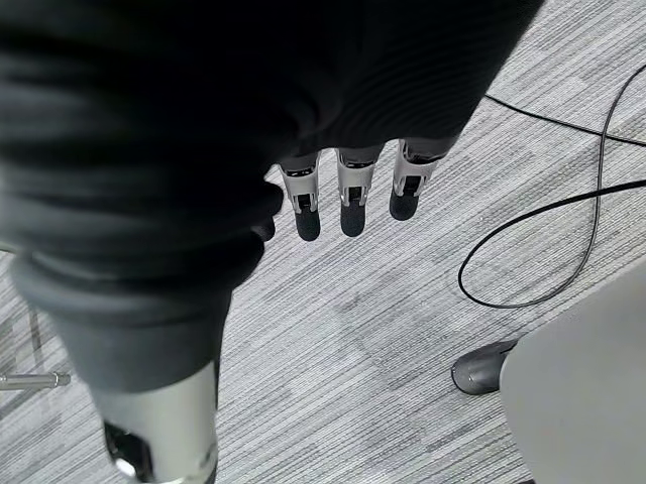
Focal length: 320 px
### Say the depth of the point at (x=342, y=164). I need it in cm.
About 15.8 cm from the camera.

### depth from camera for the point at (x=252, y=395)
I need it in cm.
It's roughly 64.3 cm from the lens.

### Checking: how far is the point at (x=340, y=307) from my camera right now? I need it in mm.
Approximately 616 mm.

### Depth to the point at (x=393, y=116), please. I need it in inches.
Its depth is about 3.6 in.

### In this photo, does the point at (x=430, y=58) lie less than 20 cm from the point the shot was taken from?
Yes.

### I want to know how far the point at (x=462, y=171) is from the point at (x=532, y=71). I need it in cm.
The distance is about 22.2 cm.

